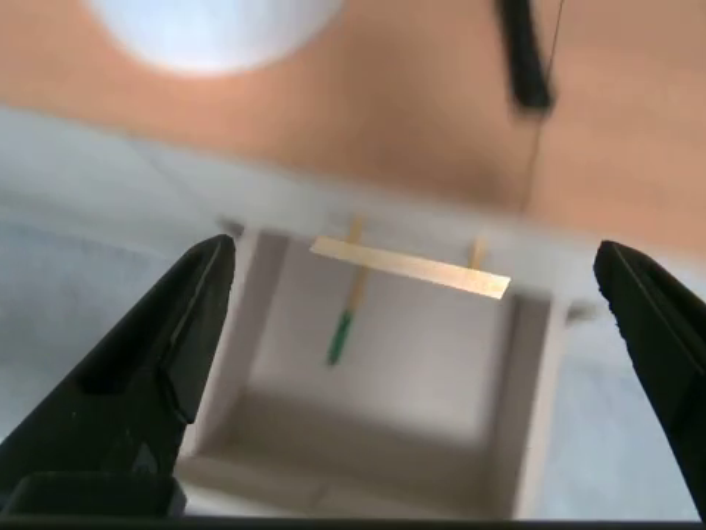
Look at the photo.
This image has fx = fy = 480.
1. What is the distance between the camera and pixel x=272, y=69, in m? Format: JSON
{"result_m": 0.240}
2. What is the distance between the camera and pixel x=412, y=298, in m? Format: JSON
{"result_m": 0.602}
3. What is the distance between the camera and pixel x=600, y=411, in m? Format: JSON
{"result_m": 0.866}
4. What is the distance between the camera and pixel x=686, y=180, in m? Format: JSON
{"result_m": 0.220}
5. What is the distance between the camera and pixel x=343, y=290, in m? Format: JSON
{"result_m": 0.611}
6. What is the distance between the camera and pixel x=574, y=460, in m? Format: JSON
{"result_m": 0.858}
